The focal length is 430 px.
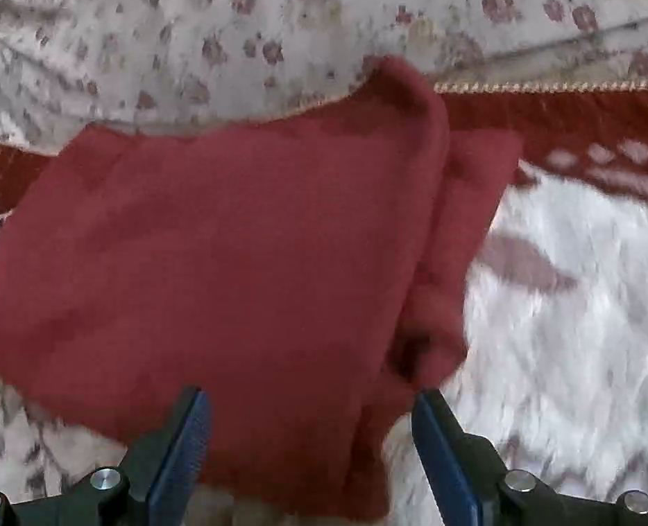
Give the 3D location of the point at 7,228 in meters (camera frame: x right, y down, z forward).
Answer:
(-0.265, -0.033, 0.287)

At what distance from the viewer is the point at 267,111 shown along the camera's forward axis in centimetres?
38.9

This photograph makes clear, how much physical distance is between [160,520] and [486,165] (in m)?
0.193

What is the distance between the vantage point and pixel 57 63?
45.7 centimetres

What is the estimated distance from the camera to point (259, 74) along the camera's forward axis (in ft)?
1.206

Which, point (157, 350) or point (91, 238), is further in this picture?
point (91, 238)

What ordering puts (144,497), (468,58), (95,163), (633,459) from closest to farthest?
(144,497) < (633,459) < (468,58) < (95,163)

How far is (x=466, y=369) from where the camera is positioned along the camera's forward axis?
0.500 feet

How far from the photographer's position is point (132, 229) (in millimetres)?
251

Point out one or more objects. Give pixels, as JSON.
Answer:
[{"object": "cloth", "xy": [206, 263]}]

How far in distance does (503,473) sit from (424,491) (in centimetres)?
6.0

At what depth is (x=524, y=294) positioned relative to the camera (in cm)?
17.0

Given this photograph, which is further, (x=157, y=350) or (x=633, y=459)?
(x=157, y=350)

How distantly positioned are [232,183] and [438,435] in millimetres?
193

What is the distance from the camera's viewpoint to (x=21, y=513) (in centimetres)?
6.0

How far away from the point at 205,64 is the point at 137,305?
28.0cm

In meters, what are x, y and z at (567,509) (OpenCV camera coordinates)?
(0.050, 0.049, 0.066)

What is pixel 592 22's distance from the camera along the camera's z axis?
0.233 m
